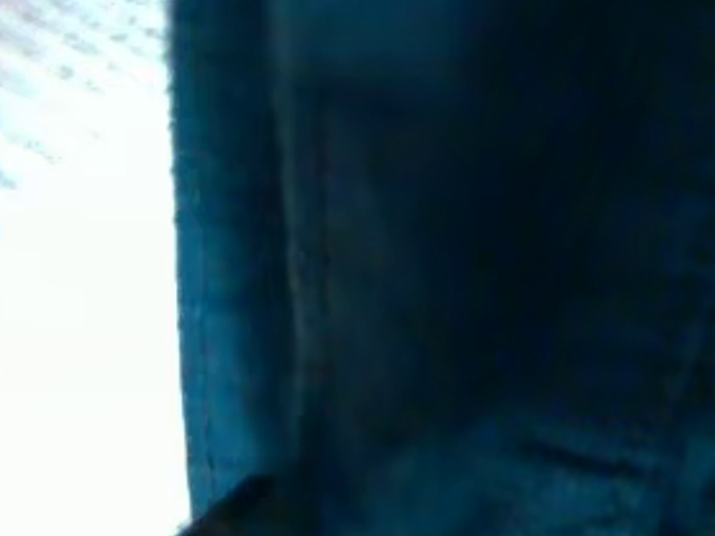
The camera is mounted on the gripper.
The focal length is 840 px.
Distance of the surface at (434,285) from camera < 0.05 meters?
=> nope
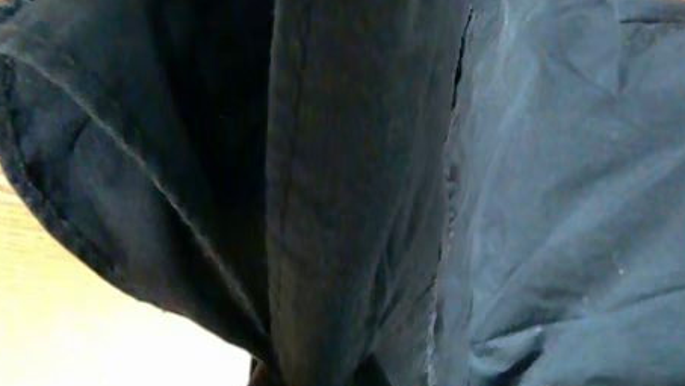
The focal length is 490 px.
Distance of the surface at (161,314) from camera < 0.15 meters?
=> nope
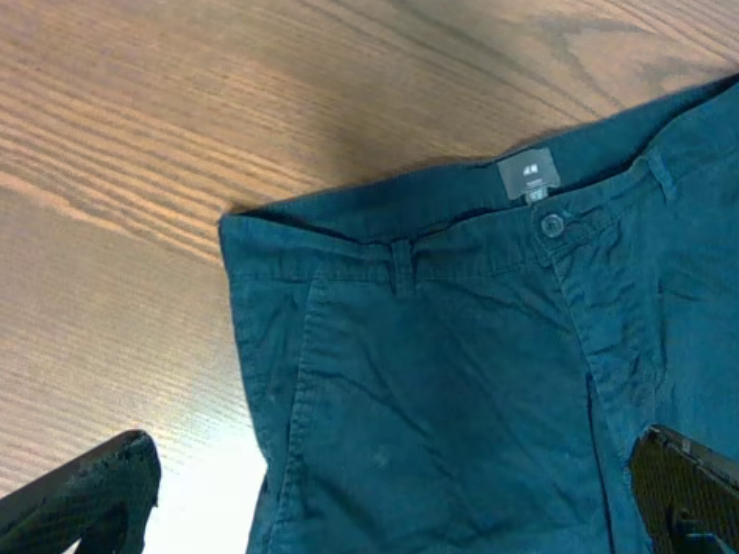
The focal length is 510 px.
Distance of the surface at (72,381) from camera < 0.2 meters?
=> nope
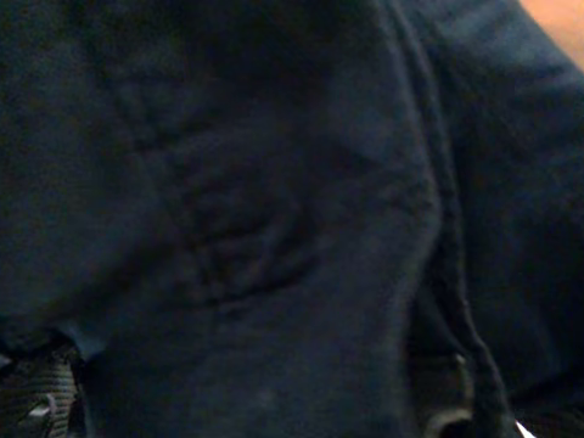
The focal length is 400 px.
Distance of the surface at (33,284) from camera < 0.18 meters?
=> yep
